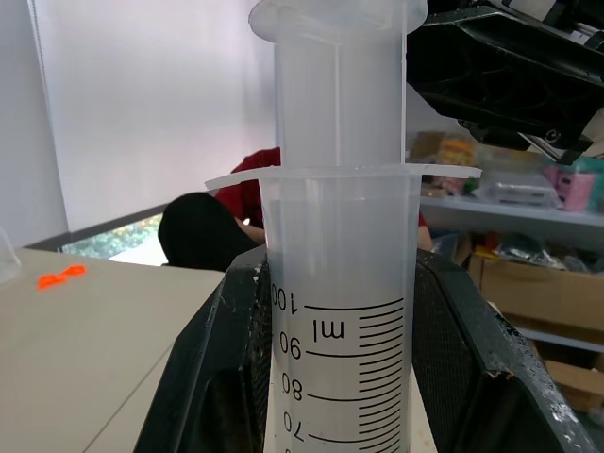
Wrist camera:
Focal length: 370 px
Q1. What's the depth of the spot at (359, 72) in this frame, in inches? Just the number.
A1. 3.1

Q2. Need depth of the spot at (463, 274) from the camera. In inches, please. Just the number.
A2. 3.2

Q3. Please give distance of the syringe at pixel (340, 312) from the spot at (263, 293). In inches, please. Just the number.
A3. 0.7

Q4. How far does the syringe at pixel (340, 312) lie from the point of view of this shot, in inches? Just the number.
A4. 3.1

